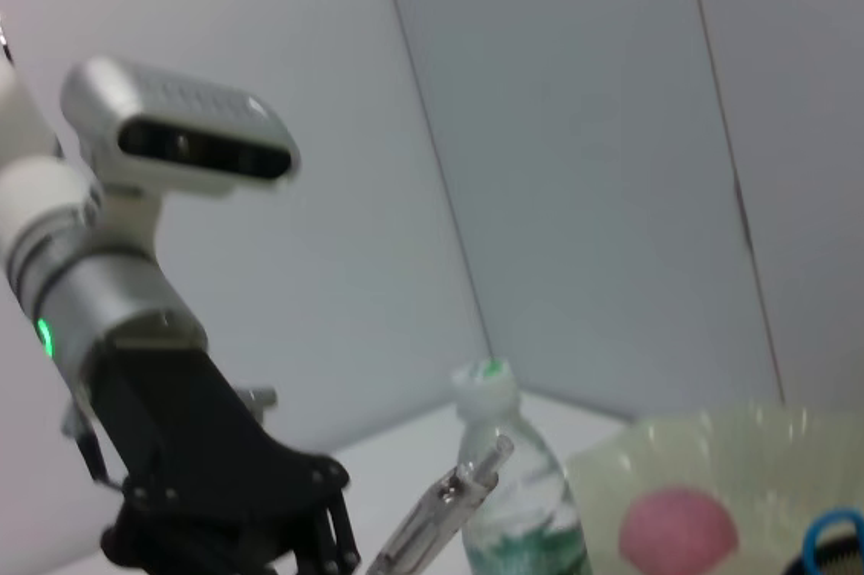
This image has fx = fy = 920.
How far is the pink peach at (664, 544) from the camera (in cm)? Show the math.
Real size ≈ 6.1 cm
Endpoints: (639, 570), (712, 498)
Size in the image = sqrt((712 - 639)^2 + (570 - 498)^2) = 103 px
Distance from the camera = focal length * real size / size in the image = 920 * 6.1 / 103 = 54.5 cm
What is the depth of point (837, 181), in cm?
56.2
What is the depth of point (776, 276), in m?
0.628
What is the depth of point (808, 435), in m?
0.606
